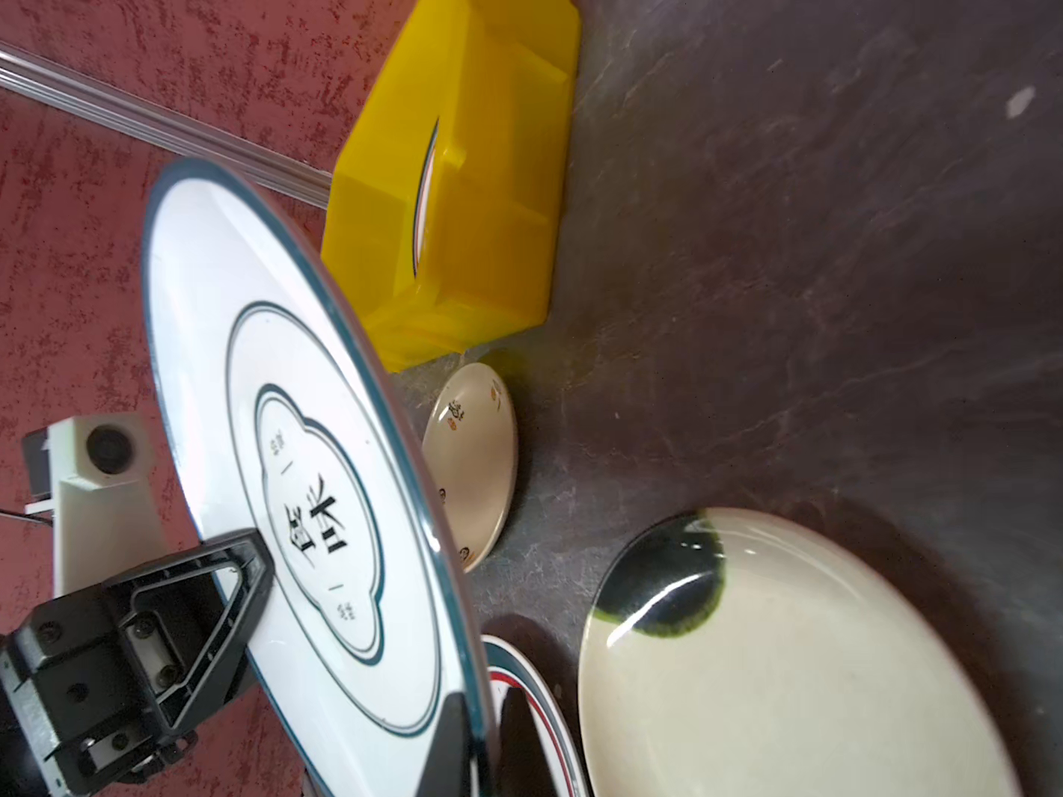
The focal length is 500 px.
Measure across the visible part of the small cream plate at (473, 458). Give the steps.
Real size: about 14.8 cm
Edges: (470, 362), (470, 570)
Size in the image = 570 - 362 = 208 px
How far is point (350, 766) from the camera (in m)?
0.17
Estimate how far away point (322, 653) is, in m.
0.17
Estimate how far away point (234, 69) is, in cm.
57.7
